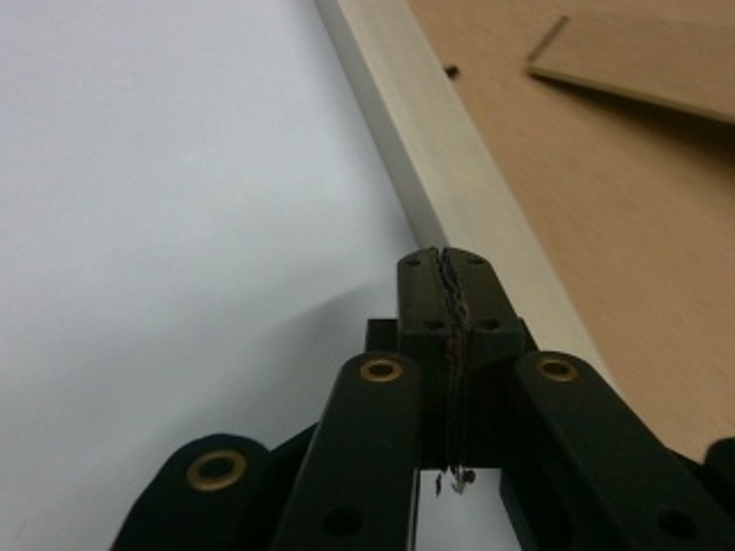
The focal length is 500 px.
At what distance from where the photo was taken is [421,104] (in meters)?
0.15

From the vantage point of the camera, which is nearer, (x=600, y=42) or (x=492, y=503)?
(x=492, y=503)

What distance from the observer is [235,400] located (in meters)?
0.12

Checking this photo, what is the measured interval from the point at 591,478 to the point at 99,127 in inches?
6.35

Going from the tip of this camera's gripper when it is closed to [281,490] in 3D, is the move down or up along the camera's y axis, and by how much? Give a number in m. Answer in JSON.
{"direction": "down", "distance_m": 0.020}

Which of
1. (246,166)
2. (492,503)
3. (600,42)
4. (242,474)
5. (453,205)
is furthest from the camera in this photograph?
(600,42)

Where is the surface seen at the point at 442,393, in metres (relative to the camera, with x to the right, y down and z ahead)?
(0.012, 0.019, 0.079)

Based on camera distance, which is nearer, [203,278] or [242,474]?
[242,474]

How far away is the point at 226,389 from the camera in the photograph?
121 millimetres

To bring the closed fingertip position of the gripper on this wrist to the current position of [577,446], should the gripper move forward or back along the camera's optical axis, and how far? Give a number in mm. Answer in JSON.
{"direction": "back", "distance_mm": 56}

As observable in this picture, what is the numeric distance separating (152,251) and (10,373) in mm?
42

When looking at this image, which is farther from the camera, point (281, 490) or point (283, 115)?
point (283, 115)

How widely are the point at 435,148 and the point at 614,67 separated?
89 mm

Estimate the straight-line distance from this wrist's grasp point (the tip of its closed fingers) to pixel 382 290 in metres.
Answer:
0.03

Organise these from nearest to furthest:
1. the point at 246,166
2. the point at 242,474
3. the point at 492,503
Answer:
the point at 242,474
the point at 492,503
the point at 246,166

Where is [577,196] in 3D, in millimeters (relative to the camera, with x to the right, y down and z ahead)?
(68, -26, 157)

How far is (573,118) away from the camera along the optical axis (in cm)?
17.3

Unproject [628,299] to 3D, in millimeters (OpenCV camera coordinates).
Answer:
(72, 7, 134)

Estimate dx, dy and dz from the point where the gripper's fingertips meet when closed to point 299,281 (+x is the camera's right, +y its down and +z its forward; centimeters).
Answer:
(-3.3, -0.6, 2.2)

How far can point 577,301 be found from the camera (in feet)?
0.43

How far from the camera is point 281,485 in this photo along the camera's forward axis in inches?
2.51

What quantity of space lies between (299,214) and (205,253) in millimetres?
28

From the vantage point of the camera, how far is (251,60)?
0.568ft

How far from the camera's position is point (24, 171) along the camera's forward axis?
0.15 meters

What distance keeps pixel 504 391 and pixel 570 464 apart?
0.02 meters

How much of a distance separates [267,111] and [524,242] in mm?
93

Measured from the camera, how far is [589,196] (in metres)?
0.16
